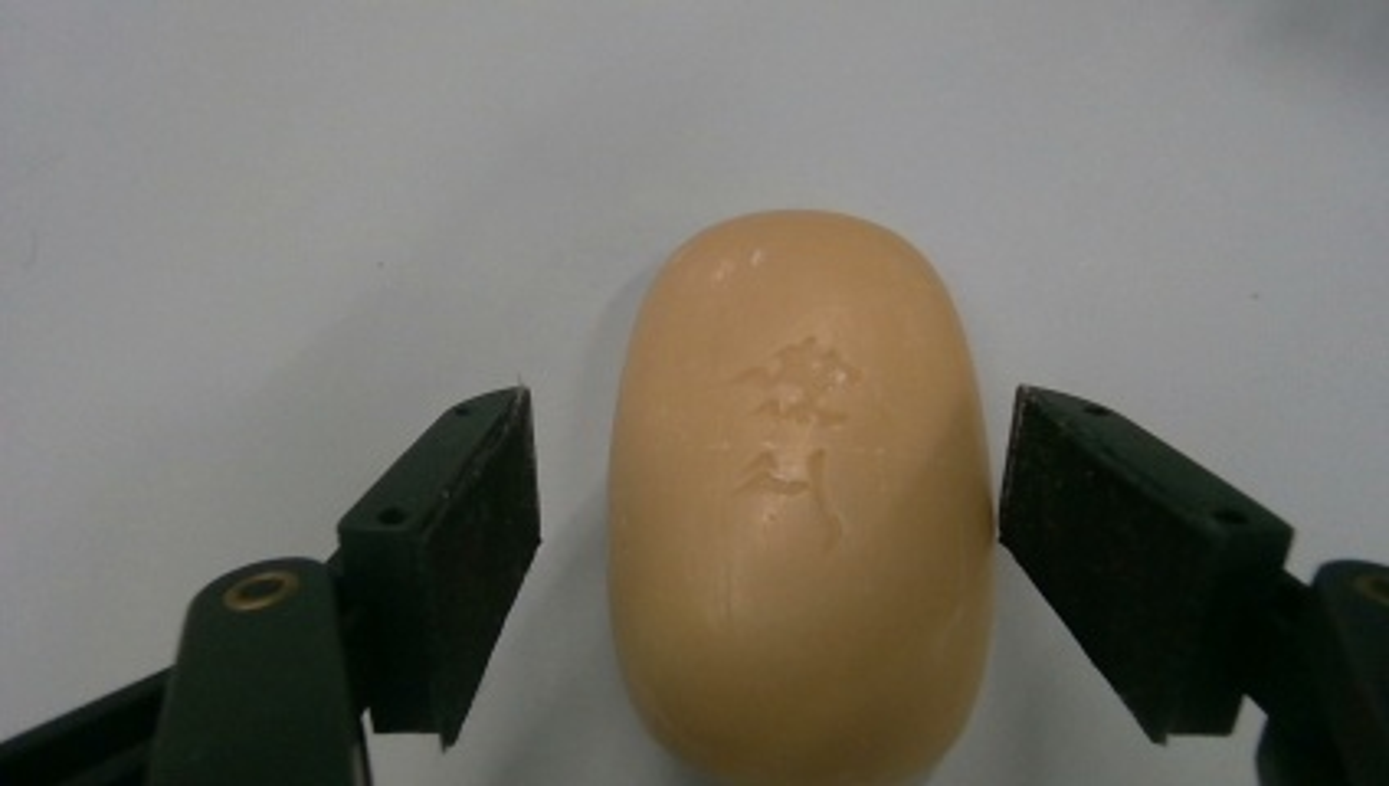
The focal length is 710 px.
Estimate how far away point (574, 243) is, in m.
0.148
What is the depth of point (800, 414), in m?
0.105
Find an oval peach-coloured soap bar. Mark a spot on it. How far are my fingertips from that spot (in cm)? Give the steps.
Where the fingertips would meet: at (755, 440), depth ≈ 11.4 cm
Oval peach-coloured soap bar: at (804, 509), depth ≈ 10.0 cm
Forward = object depth - fingertip depth = 10.0 - 11.4 = -1.4 cm
Right of the fingertips ≈ 0.6 cm
Down from the fingertips ≈ 0.9 cm
Distance = √(forward² + right² + down²) = √((-1.4)² + 0.6² + 0.9²) = 1.8 cm
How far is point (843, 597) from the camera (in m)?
0.097
